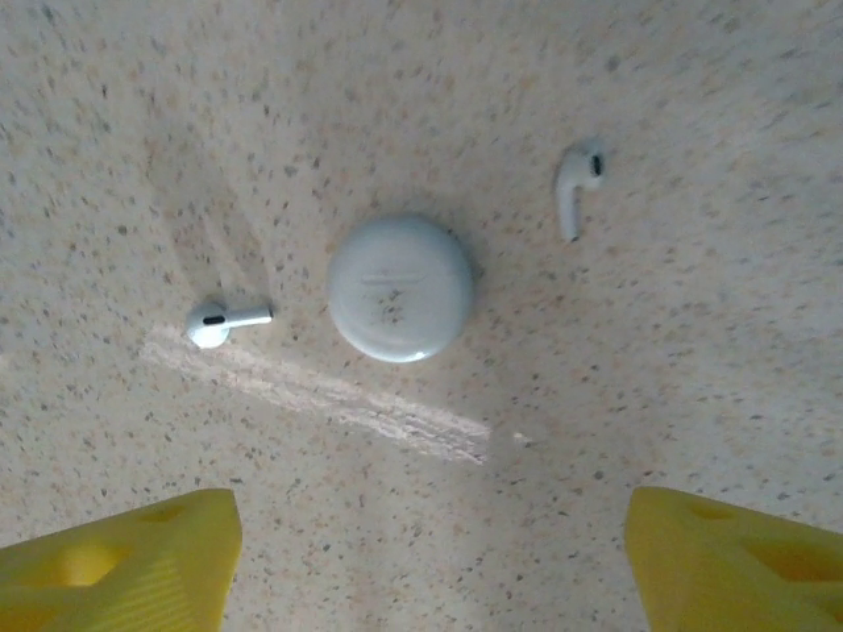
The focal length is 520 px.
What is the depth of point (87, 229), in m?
0.195
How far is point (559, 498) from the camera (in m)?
0.202
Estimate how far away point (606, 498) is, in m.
0.199
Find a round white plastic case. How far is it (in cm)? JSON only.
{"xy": [401, 289], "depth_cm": 18.3}
